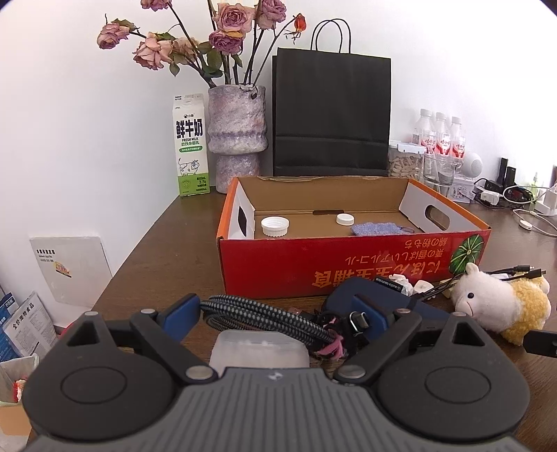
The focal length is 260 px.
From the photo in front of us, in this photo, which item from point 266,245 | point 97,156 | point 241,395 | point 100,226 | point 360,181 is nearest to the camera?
point 241,395

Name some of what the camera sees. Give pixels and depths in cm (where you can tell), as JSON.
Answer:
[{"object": "red cardboard box", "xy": [348, 268], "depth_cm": 23.9}, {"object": "black paper bag", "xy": [331, 115], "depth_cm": 48.9}, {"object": "milk carton", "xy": [190, 146], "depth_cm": 51.3}, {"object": "purple cloth", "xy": [378, 229]}, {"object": "white plastic box", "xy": [259, 351]}, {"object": "flower vase", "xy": [238, 139], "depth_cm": 48.7}]

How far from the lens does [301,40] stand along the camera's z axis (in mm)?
494

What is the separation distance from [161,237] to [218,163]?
0.231 meters

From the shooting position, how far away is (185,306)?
119mm

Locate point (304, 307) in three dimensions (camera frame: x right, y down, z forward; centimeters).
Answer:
(2.7, 7.2, 24.1)

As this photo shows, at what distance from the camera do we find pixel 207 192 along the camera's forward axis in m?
0.566

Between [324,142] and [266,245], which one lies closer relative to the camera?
[266,245]

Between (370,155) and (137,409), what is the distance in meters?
0.571

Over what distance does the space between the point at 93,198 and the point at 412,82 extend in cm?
97.1

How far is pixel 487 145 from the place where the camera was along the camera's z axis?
60.8cm

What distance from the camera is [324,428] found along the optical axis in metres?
0.040

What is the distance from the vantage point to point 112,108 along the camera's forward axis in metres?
0.538

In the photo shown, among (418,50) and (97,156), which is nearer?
(418,50)

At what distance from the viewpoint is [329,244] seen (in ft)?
0.734

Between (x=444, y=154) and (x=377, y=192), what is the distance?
1.098 feet

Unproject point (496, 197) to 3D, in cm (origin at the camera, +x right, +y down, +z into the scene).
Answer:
(61.4, -9.8, 52.7)

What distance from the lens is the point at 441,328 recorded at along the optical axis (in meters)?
0.080
